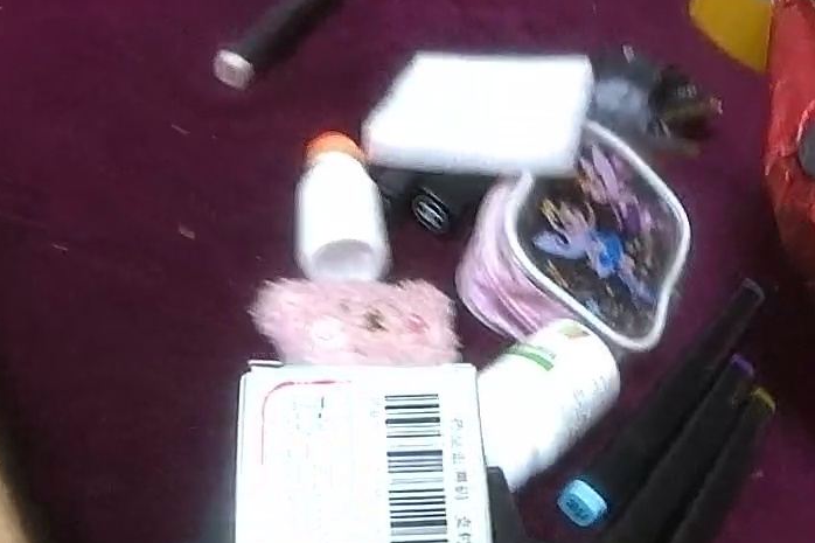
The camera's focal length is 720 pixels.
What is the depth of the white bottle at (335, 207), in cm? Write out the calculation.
Physical span ≈ 2.8 cm
Opposite edges: (297, 208), (383, 206)
Span in the image = √((383 − 297)² + (208 − 206)²) = 86 px
Distance from the camera = focal length × physical span ÷ span in the image = 720 × 2.8 ÷ 86 = 23.4 cm
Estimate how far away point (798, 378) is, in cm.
26.7
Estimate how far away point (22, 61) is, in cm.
27.8
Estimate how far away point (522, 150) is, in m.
0.246
